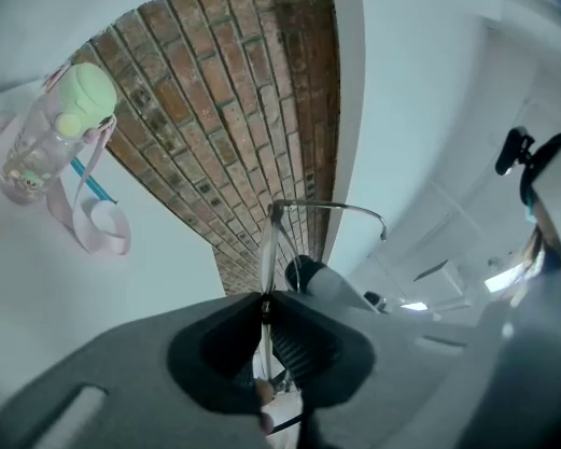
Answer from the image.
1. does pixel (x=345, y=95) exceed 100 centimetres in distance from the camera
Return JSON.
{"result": false}
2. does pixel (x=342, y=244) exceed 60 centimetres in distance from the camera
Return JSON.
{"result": true}
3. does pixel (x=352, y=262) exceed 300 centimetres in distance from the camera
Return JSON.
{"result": false}
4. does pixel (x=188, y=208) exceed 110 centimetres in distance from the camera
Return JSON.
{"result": false}
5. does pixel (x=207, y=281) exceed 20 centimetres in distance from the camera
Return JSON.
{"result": true}
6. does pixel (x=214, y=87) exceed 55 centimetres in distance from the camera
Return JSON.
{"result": false}
